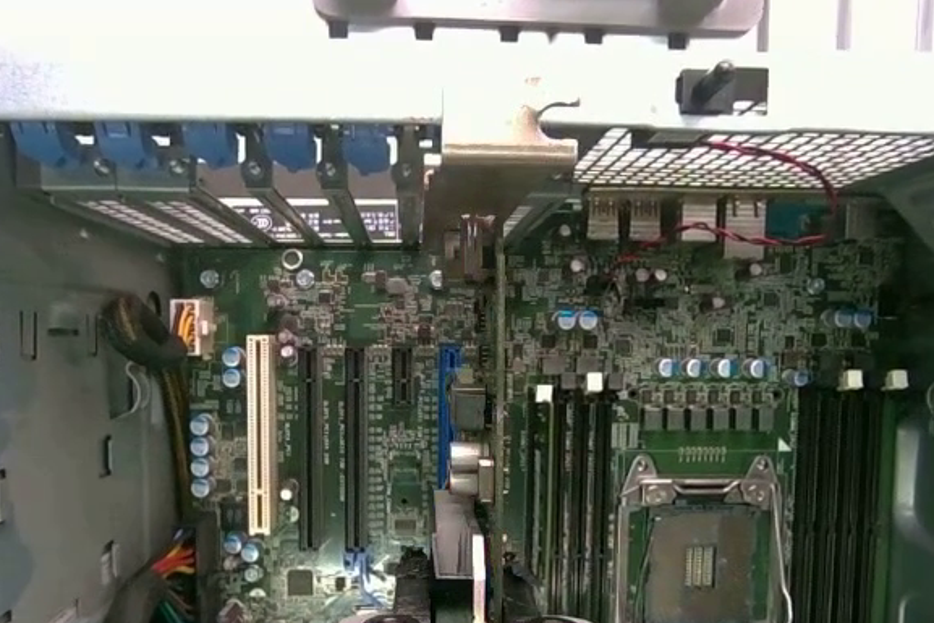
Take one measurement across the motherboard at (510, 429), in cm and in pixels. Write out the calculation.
Actual size ≈ 30.7 cm
Edges: (191, 412), (868, 449)
Size in the image = √((868 − 191)² + (449 − 412)²) = 678 px
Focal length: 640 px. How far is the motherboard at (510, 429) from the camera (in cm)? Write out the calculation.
Depth = focal length × actual size / size in the image = 640 × 30.7 / 678 = 29.0 cm
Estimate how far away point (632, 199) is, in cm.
26.0
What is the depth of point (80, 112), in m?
0.130
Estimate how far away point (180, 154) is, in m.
0.168
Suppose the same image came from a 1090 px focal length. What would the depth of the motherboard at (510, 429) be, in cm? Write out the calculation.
Depth = focal length × actual size / size in the image = 1090 × 30.7 / 678 = 49.4 cm
